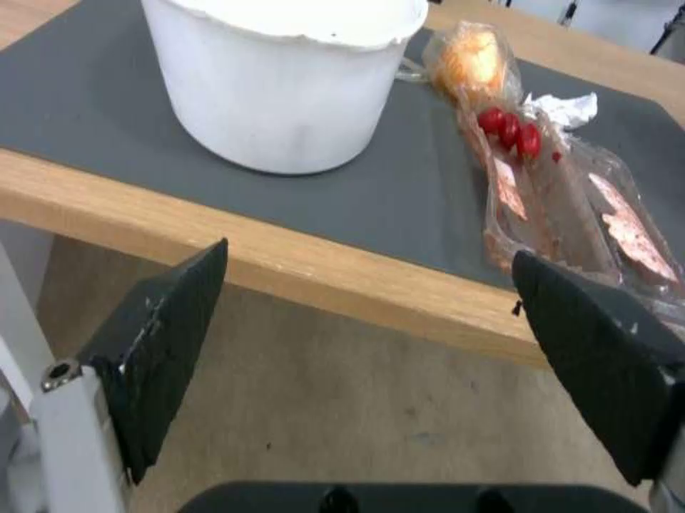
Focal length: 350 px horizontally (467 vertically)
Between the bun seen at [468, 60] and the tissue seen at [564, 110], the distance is 132 mm.
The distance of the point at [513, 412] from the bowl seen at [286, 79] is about 1106 mm.
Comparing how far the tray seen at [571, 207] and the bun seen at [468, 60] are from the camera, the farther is the bun.
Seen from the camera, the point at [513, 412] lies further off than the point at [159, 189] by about 819 mm.
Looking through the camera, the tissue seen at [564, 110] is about 403 mm away.
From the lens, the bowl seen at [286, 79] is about 210 mm away.
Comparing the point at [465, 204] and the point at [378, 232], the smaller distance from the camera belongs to the point at [378, 232].
